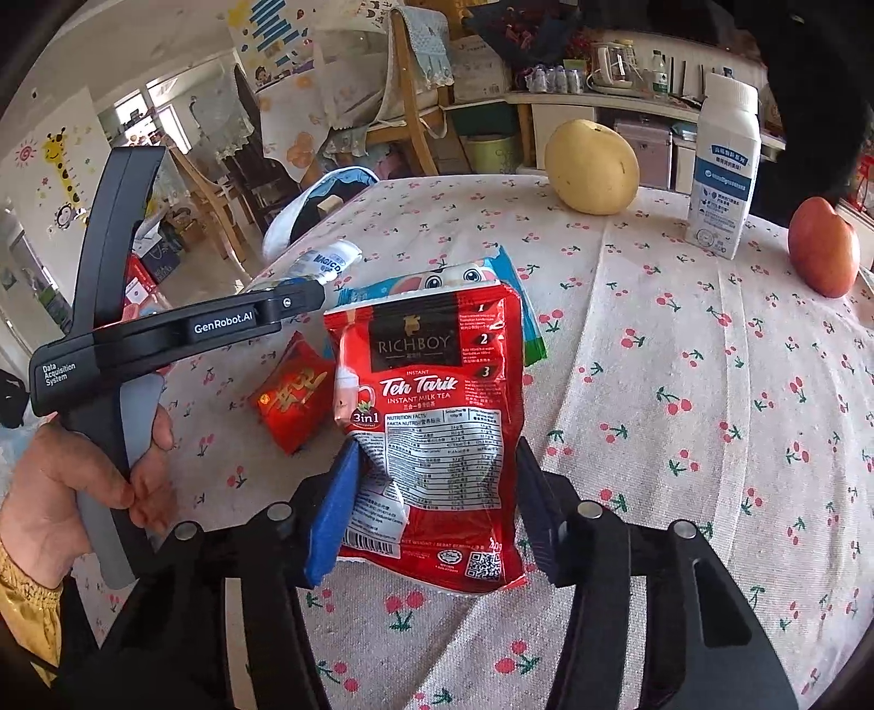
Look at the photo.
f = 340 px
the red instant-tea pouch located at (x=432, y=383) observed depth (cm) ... 12.2
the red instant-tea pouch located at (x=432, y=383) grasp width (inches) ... 2.3
